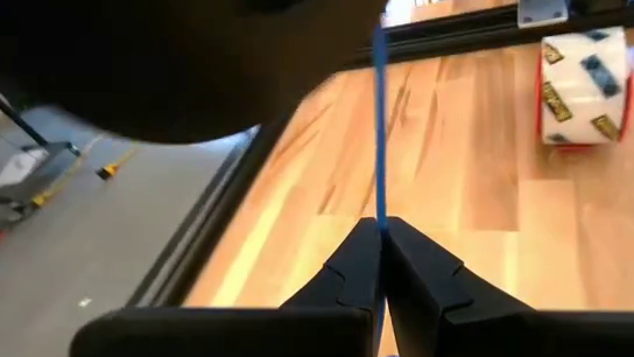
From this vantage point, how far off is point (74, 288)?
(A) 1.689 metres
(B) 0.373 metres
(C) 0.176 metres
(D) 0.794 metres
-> A
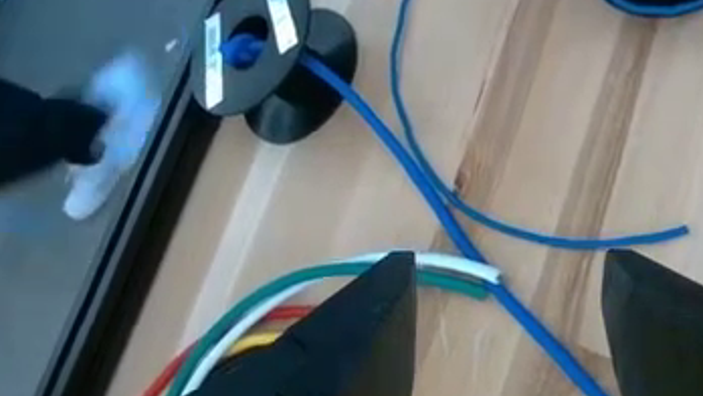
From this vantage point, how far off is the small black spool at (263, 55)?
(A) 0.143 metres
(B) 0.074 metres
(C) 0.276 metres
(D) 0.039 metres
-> C
